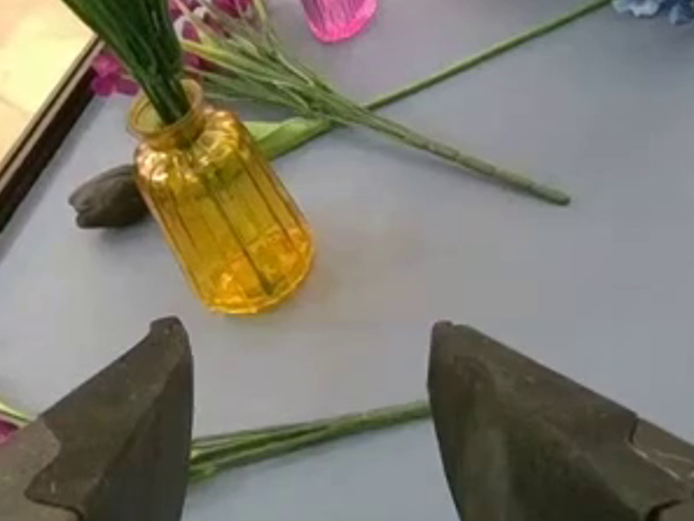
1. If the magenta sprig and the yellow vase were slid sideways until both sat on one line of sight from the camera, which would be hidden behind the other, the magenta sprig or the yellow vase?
the magenta sprig
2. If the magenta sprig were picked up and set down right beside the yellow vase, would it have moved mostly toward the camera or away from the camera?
toward the camera
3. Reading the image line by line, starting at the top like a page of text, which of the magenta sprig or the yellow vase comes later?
the yellow vase
